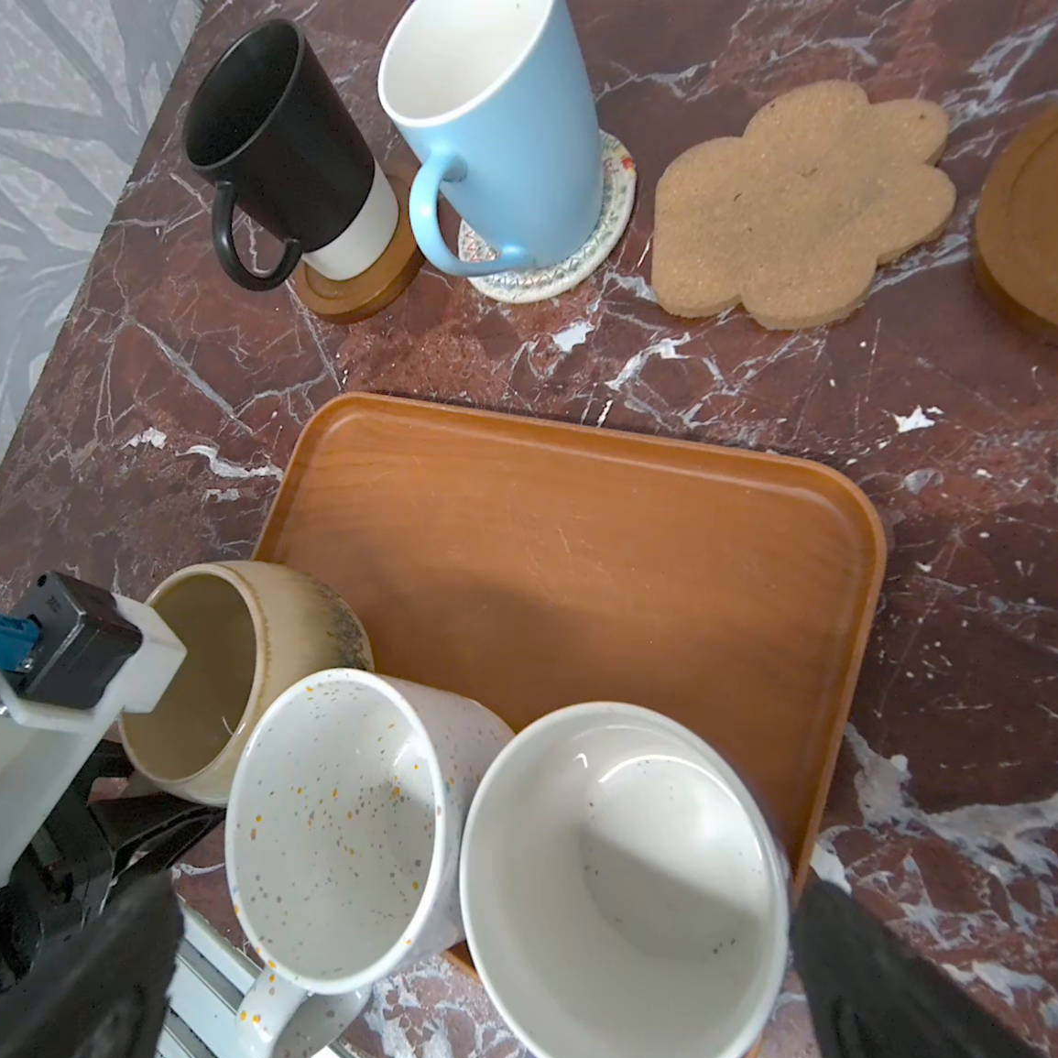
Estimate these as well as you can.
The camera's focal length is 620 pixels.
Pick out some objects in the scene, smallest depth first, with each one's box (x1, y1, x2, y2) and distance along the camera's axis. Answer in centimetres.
1. light blue mug: [378, 0, 603, 277]; 24.2 cm
2. flower-shaped cork coaster: [651, 82, 955, 329]; 27.8 cm
3. brown rectangular tray: [255, 394, 886, 883]; 29.7 cm
4. black and white mug: [184, 19, 398, 290]; 31.8 cm
5. round patterned coaster: [458, 132, 637, 304]; 34.1 cm
6. round wooden coaster: [289, 166, 424, 323]; 39.5 cm

